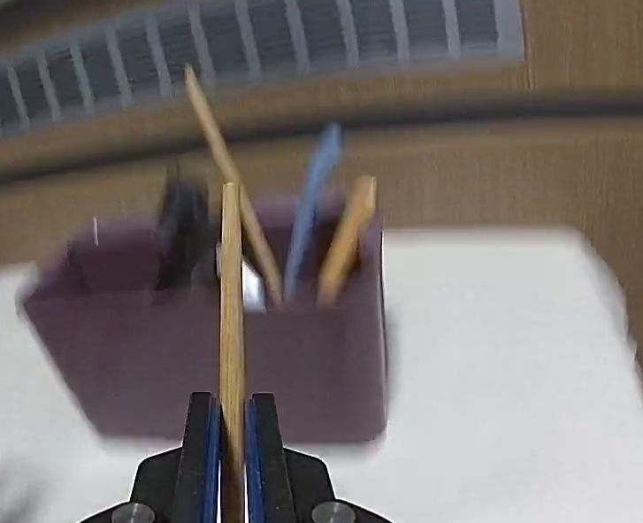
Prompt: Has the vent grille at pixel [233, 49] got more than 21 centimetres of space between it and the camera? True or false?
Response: True

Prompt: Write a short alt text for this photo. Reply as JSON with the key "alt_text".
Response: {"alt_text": "A robot gripper holds a thin wooden stick in front of a purple container of sticks and other items on a white surface."}

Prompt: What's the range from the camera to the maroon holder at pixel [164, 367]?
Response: 25.3 centimetres

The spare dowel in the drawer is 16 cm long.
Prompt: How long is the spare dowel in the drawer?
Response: 16 cm

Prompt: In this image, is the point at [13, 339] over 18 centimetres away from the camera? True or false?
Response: True

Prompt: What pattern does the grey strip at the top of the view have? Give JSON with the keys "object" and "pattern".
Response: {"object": "grey strip", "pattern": "dark panels separated by lighter bars"}

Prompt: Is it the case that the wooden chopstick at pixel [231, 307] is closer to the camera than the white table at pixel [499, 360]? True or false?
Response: True

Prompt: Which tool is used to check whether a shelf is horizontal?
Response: A spirit level

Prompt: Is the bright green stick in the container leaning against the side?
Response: There is no bright green stick in the container, but there is a blue one.

